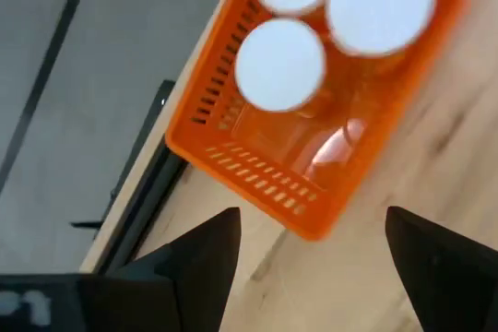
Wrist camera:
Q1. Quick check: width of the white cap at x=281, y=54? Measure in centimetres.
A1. 4.5 cm

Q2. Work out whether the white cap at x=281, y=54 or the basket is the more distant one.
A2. the basket

